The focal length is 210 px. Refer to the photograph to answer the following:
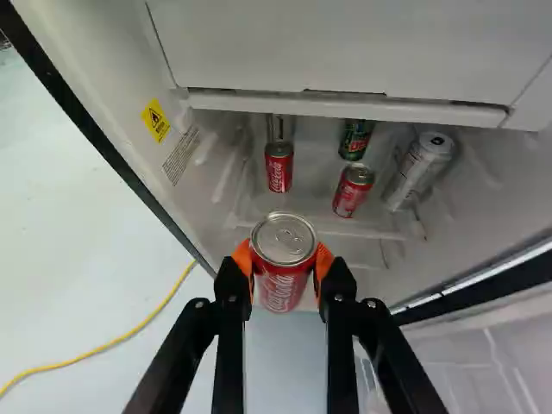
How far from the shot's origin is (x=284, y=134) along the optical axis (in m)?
0.45

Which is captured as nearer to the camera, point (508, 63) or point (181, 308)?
point (508, 63)

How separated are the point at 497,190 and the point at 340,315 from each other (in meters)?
0.29

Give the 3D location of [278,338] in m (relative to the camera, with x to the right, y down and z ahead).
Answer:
(-0.023, 0.384, 0.643)

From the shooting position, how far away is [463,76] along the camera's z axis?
176 mm

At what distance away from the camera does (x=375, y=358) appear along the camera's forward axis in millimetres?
111

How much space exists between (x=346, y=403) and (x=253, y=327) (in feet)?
2.17

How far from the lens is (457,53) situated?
16.1 cm

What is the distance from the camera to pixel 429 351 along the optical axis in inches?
12.03

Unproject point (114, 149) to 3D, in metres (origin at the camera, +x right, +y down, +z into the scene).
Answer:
(-0.151, -0.059, 0.178)

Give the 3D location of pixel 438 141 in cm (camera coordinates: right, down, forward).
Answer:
(24.4, -11.9, 32.5)

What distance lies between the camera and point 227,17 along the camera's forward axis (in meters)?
0.15

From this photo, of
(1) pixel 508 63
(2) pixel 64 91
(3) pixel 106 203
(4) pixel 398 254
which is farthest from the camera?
(3) pixel 106 203

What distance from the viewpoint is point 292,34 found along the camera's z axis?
160 mm

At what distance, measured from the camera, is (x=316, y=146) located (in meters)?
0.56

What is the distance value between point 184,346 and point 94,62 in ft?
0.62

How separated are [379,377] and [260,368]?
0.63 m

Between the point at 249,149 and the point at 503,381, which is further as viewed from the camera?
the point at 249,149

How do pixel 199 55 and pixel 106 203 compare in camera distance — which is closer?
pixel 199 55

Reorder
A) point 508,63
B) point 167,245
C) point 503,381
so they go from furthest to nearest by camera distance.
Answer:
point 167,245 > point 503,381 > point 508,63

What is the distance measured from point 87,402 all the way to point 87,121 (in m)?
0.82

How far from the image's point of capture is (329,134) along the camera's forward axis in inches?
20.68

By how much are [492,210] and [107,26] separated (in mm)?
437
